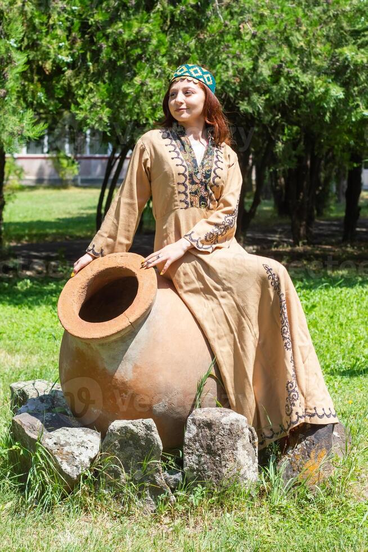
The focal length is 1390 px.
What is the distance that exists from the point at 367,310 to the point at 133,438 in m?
9.01

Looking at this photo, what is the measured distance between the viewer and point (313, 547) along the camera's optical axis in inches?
231

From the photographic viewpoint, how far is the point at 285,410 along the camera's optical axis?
22.1ft

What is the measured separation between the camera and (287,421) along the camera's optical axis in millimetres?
6726

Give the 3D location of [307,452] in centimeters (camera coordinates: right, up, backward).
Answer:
(60, -86, -677)

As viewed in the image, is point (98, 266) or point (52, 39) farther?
point (52, 39)

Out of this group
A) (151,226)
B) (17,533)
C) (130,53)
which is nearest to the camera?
(17,533)

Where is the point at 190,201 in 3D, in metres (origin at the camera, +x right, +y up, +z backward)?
(0.03, 0.38, -7.09)

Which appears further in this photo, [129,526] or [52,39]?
[52,39]

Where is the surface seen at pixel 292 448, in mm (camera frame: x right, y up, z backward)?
(533, -846, -6868)

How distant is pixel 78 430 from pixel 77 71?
390 inches

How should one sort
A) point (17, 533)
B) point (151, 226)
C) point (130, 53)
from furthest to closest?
point (151, 226), point (130, 53), point (17, 533)

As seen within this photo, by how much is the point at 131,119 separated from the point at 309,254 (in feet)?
34.0

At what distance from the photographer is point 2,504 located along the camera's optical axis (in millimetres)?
6475

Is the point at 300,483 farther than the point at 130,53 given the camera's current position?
No

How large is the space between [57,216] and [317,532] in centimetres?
3529

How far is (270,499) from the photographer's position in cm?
655

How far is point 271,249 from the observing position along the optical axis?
84.3ft

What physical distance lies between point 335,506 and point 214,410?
74 cm

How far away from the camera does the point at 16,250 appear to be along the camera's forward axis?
2560 centimetres

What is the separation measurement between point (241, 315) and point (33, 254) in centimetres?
1820

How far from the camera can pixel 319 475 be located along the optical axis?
22.1ft

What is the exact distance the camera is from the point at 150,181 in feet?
23.6
